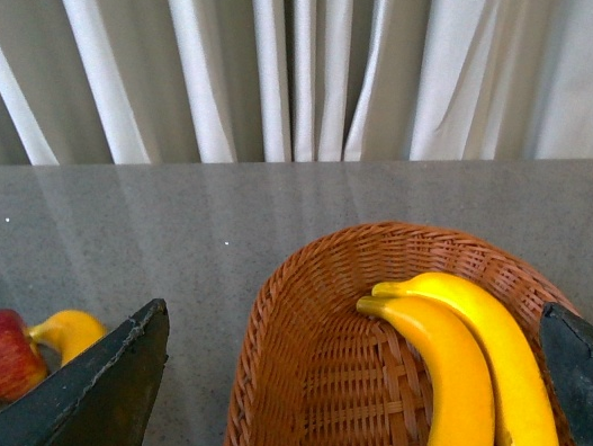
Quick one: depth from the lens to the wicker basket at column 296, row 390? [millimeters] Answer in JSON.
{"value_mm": 329}
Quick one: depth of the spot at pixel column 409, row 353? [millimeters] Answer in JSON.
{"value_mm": 353}
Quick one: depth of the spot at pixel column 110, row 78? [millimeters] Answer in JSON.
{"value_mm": 613}
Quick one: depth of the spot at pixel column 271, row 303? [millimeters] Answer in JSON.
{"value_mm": 339}
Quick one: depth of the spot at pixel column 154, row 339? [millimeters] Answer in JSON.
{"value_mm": 92}
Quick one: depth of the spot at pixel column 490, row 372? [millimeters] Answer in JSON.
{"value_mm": 307}
